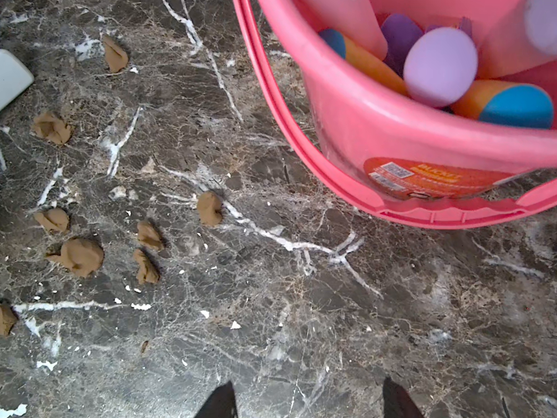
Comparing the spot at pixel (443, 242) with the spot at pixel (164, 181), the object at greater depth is the spot at pixel (164, 181).
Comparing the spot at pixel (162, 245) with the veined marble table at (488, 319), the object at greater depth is the spot at pixel (162, 245).
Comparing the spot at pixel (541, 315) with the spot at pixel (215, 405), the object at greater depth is the spot at pixel (541, 315).
